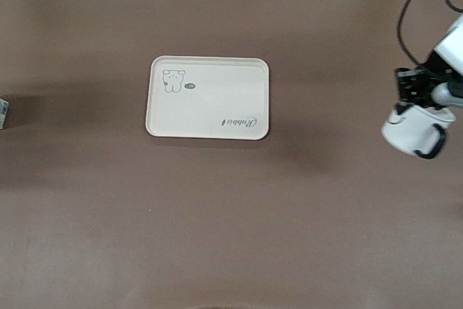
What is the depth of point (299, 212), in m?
1.033
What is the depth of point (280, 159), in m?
1.078
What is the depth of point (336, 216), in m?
1.029
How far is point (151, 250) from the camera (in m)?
1.013
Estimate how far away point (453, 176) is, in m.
1.056
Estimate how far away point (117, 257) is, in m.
1.010
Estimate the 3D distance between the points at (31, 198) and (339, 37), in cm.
88.1
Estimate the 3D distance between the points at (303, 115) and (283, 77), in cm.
11.6
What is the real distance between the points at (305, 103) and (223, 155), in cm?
24.7
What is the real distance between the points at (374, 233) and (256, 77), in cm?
46.8
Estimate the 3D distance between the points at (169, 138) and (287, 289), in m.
0.439
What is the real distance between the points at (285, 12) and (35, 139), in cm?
73.9
